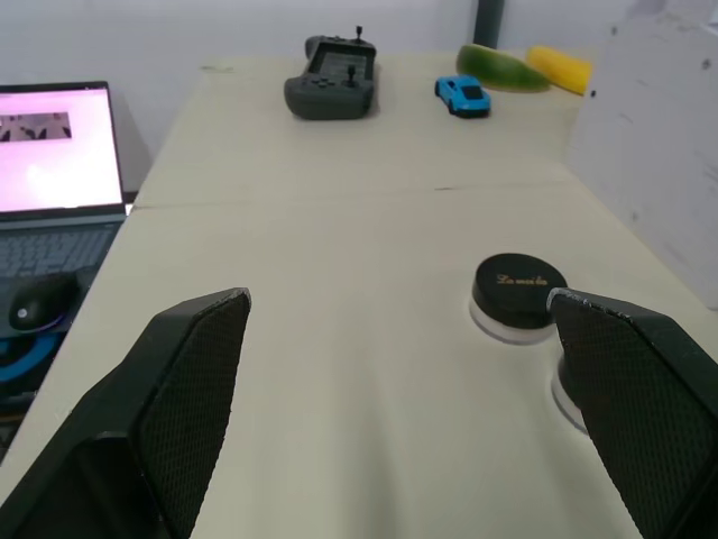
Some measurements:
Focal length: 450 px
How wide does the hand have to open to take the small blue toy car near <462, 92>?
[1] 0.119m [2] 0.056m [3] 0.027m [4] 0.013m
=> 2
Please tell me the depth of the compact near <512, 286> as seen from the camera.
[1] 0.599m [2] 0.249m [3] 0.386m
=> 2
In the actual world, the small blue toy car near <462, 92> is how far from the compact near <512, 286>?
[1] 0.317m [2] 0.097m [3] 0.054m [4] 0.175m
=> 1
